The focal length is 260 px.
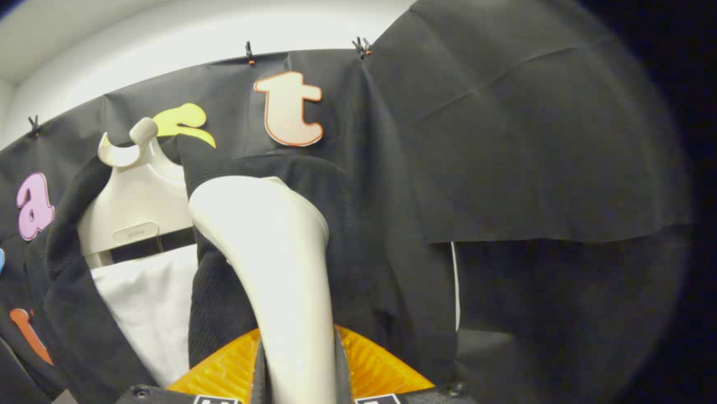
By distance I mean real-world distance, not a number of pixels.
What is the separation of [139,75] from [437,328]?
4.211 ft

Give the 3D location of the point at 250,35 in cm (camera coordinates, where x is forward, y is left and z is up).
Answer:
(65.4, 31.0, 65.2)

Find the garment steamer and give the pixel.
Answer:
(275, 270)

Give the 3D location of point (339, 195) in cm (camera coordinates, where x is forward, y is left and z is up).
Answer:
(22.2, 1.6, 0.6)

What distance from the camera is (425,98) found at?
0.60 meters

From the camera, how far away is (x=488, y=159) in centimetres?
49.8

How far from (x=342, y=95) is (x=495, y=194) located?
21.50 inches

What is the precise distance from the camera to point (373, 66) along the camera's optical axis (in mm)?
738

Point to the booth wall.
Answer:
(535,130)

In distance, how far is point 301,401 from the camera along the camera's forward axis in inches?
3.08

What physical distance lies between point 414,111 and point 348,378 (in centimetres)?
69.4

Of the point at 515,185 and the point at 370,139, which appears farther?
the point at 370,139

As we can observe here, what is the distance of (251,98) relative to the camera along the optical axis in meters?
0.65

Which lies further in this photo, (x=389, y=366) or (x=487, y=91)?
(x=487, y=91)

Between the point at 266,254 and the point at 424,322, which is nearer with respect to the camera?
the point at 266,254

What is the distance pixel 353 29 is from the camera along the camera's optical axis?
0.80 m

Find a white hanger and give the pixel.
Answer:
(137, 199)

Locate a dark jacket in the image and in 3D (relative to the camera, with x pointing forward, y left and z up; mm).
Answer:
(378,252), at (222, -18, -49)

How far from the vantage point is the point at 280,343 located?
0.10 m

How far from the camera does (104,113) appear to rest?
425mm

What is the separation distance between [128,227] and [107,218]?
0.092 ft
